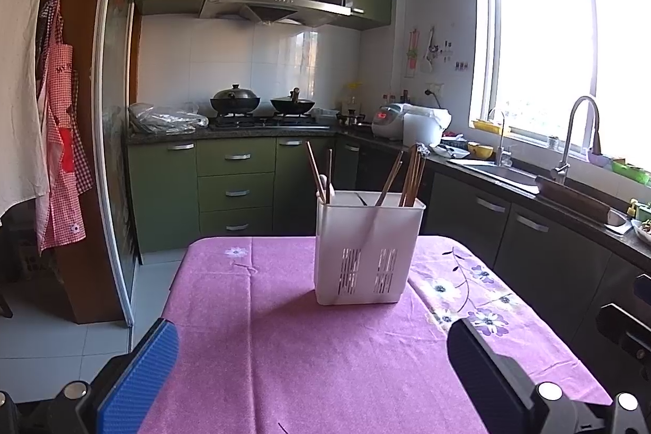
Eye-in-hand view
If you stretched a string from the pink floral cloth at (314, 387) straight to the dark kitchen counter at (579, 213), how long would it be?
0.945 m
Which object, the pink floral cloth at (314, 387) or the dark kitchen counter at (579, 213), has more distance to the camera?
the dark kitchen counter
